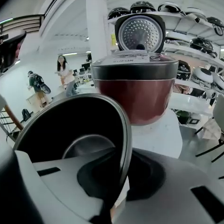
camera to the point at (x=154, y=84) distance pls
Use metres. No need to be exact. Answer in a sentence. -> Measured from the camera, the point at (x=154, y=84) is 0.10 metres away.
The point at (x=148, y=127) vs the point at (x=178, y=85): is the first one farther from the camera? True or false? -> False.
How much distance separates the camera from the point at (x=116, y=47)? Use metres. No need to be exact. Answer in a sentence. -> The camera sees the point at (x=116, y=47) at a depth of 0.80 metres.
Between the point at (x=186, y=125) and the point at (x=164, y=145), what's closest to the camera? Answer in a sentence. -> Between the point at (x=186, y=125) and the point at (x=164, y=145), the one that comes first in depth is the point at (x=164, y=145).
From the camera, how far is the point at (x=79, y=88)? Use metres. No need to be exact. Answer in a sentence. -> The point at (x=79, y=88) appears at a camera distance of 1.92 metres.
